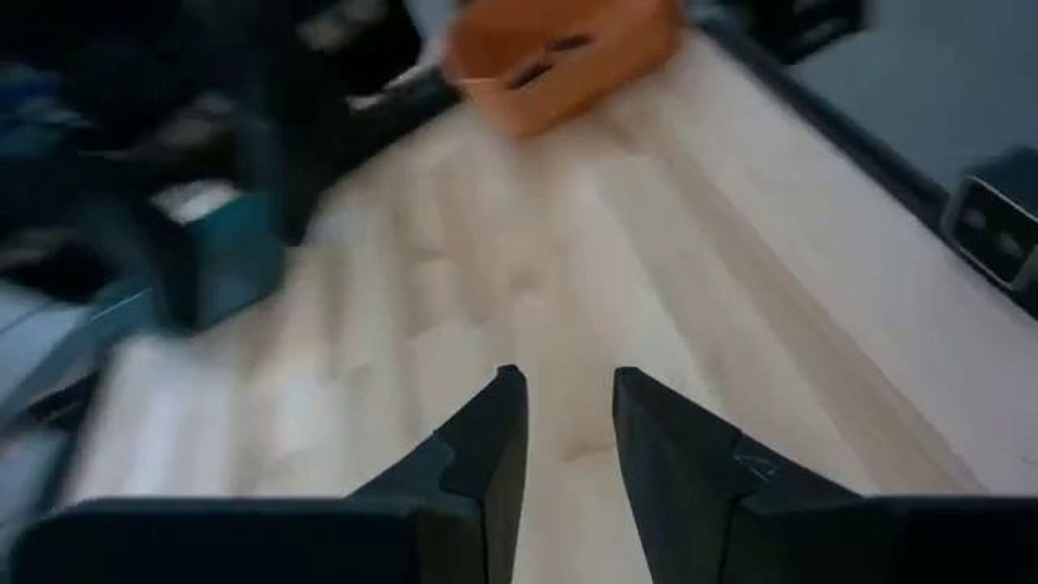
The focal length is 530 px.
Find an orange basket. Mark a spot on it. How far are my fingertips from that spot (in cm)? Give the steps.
Where the fingertips would meet: pixel (572, 388), depth ≈ 11.0 cm
Orange basket: pixel (510, 55), depth ≈ 53.6 cm
Ahead = object depth - fingertip depth = 53.6 - 11.0 = 42.6 cm
Right of the fingertips ≈ -2.4 cm
Down from the fingertips ≈ -26.5 cm
Straight-line distance = sqrt(ahead^2 + right^2 + down^2) = sqrt(42.6^2 + (-2.4)^2 + (-26.5)^2) = 50.2 cm
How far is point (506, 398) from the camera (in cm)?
8.9
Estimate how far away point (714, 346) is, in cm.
30.4
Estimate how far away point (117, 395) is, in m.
0.59
